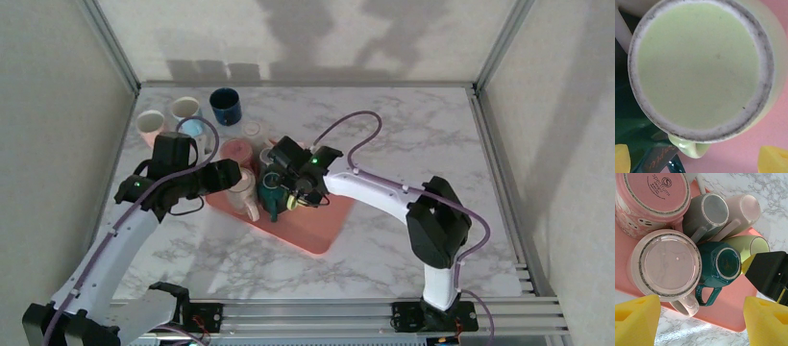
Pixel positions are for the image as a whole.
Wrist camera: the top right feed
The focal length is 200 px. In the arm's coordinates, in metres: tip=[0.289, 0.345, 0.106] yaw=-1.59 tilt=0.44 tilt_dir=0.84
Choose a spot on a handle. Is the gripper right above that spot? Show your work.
Handle: pixel (688, 148)
Where the gripper would land: (696, 151)
Offset right in the image ≈ -0.003 m
Offset up in the image ≈ 0.002 m
Image right, in the arm's axes = (cos(yaw), sin(yaw)) = (cos(-1.59), sin(-1.59)) = (-0.019, -1.000)
Image up, in the arm's axes = (-sin(yaw), cos(yaw)) = (1.000, -0.019)
Move = offset right × image right + offset up × image up = -0.003 × (-0.019, -1.000) + 0.002 × (1.000, -0.019) = (0.002, 0.003) m
Target = tip + move = (0.289, 0.345) + (0.002, 0.003) = (0.291, 0.348) m
Distance to move = √(0.002² + 0.003²) = 0.004 m
Lined up (within 0.02 m)? 0.004 < 0.02, so yes
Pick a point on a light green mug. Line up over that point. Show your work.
Light green mug: pixel (703, 62)
Where the gripper would land: (696, 151)
Offset right in the image ≈ 0.008 m
Offset up in the image ≈ 0.045 m
Image right, in the arm's axes = (cos(yaw), sin(yaw)) = (cos(-1.59), sin(-1.59)) = (-0.019, -1.000)
Image up, in the arm's axes = (-sin(yaw), cos(yaw)) = (1.000, -0.019)
Move = offset right × image right + offset up × image up = 0.008 × (-0.019, -1.000) + 0.045 × (1.000, -0.019) = (0.045, -0.009) m
Target = tip + move = (0.289, 0.345) + (0.045, -0.009) = (0.334, 0.336) m
Distance to move = √(0.045² + (-0.009)²) = 0.046 m
Already lined up (within 0.02 m)? 0.046 ≥ 0.02, so no
